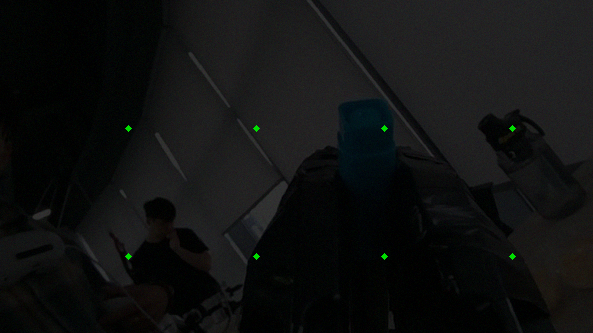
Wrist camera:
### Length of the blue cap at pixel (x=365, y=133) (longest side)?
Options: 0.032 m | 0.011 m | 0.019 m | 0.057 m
0.032 m

